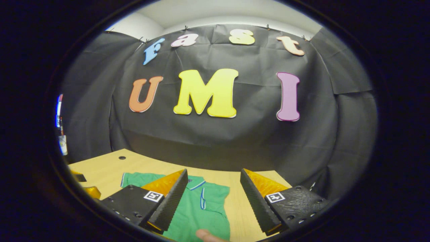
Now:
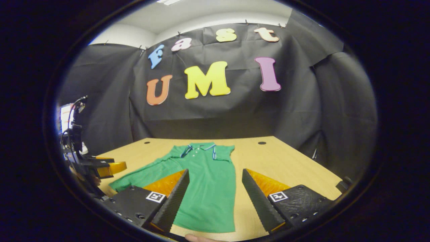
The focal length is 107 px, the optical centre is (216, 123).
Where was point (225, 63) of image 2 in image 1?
[235, 72]
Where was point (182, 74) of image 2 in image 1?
[175, 78]
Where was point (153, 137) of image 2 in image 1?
[131, 150]
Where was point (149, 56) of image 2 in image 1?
[145, 50]
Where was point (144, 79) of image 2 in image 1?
[132, 76]
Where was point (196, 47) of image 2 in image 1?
[200, 46]
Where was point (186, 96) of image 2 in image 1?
[175, 110]
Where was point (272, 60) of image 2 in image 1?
[297, 79]
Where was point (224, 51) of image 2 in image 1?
[235, 56]
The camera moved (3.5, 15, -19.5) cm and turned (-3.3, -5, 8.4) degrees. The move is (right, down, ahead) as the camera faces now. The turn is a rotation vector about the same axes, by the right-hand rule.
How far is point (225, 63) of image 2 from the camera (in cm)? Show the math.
Match in image 1: (235, 72)
Lens distortion: too large to triangulate
Depth ~ 70.4 cm
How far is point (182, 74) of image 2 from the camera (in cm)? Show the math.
Match in image 1: (175, 78)
Lens distortion: too large to triangulate
Depth ~ 78.5 cm
